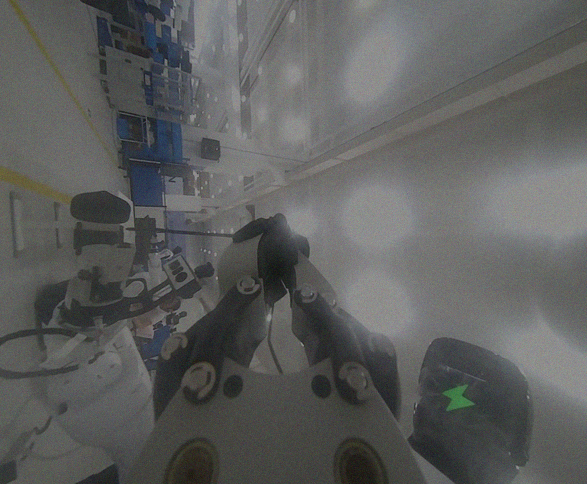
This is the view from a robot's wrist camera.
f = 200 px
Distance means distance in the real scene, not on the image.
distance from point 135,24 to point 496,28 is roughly 645 centimeters
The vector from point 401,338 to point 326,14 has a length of 723 centimeters.
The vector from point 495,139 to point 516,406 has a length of 407 centimeters.
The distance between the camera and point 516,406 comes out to 33 centimeters.
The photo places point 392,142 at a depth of 397 centimeters.
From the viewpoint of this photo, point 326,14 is 469 centimeters away.
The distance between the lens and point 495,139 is 290 centimeters.
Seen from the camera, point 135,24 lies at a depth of 432 centimeters.
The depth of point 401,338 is 391 centimeters.
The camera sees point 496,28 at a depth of 284 centimeters.
